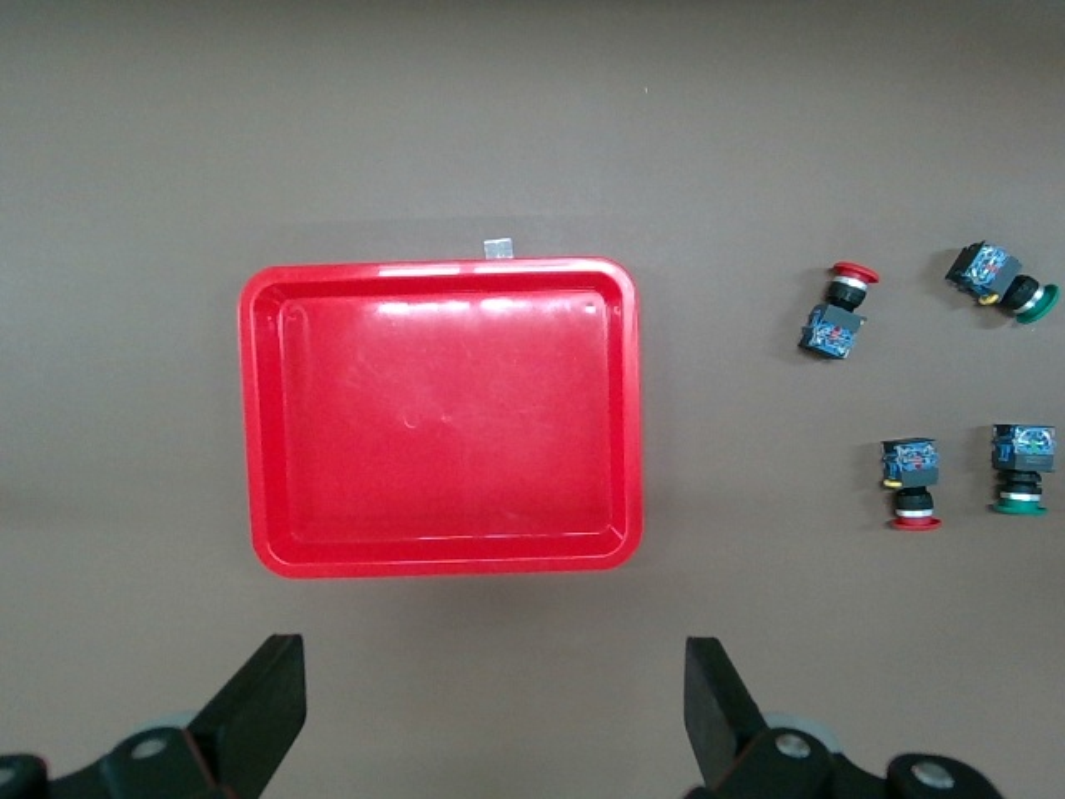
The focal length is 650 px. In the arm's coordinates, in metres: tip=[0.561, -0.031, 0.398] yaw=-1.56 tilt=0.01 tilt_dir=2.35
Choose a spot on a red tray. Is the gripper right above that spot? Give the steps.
Red tray: at (441, 416)
Going straight down, the gripper lands at: (529, 434)
Error right in the picture ≈ -0.077 m
Error up in the picture ≈ 0.018 m
Picture right, in the arm's axes = (cos(yaw), sin(yaw)) = (cos(-1.56), sin(-1.56)) = (0.011, -1.000)
Picture up, in the arm's axes = (-sin(yaw), cos(yaw)) = (1.000, 0.011)
Move = error right * picture right + error up * picture up = -0.077 * (0.011, -1.000) + 0.018 * (1.000, 0.011) = (0.017, 0.077) m
Goal = tip + move = (0.561, -0.031) + (0.017, 0.077) = (0.578, 0.046) m
Distance to move = sqrt(0.017^2 + 0.077^2) = 0.079 m
Lined up (within 0.02 m)? 0.079 >= 0.02, so no
